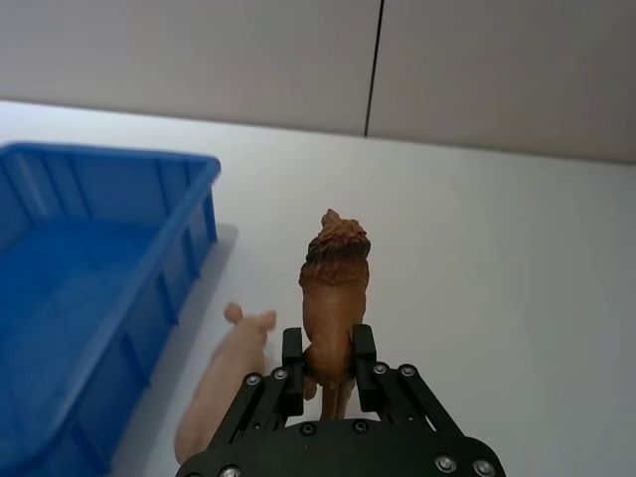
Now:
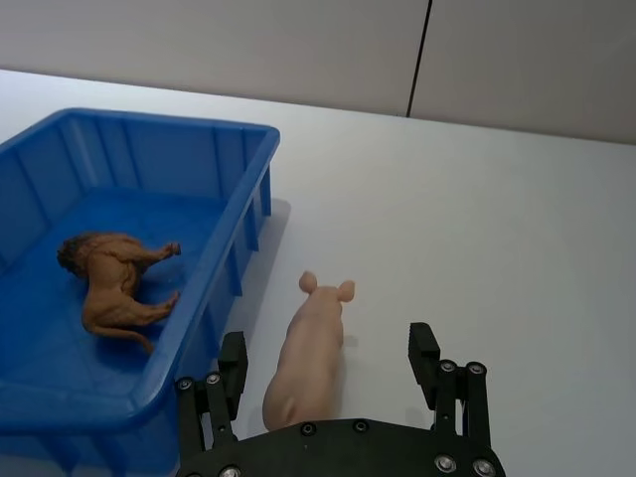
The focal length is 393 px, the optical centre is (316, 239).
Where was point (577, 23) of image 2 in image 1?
[516, 48]
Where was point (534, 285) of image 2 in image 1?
[466, 305]
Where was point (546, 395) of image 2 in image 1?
[464, 414]
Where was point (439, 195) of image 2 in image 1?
[385, 216]
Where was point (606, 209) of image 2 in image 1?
[544, 226]
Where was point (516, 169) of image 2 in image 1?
[462, 188]
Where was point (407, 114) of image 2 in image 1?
[365, 133]
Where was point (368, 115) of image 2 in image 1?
[325, 136]
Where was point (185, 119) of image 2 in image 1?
[128, 151]
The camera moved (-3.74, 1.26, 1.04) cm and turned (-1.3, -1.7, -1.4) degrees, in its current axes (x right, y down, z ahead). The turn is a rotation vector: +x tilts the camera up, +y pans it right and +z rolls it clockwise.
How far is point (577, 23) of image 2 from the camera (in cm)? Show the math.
In image 1: (516, 48)
Lens distortion: small
With the camera's turn undone = (516, 48) rotated by (1.3, 1.7, 1.4) degrees = (538, 39)
Disparity in x = 538 - 577 = -39 px
Pixels from centre = 538 - 316 = 222 px
Depth = (focal length * move right - pixels from centre * move ahead) / disparity = (393 * (-3.74) - 222 * 1.04) / (-39) = (-1469.82 - 230.88) / (-39) = -1700.7 / (-39) = 43.6 cm
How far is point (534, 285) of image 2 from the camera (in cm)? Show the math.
In image 1: (466, 305)
Lens distortion: small
With the camera's turn undone = (466, 305) rotated by (1.3, 1.7, 1.4) degrees = (477, 300)
Disparity in x = 477 - 534 = -57 px
Pixels from centre = 477 - 316 = 161 px
Depth = (focal length * move right - pixels from centre * move ahead) / disparity = (393 * (-3.74) - 161 * 1.04) / (-57) = (-1469.82 - 167.44) / (-57) = -1637.26 / (-57) = 28.7 cm
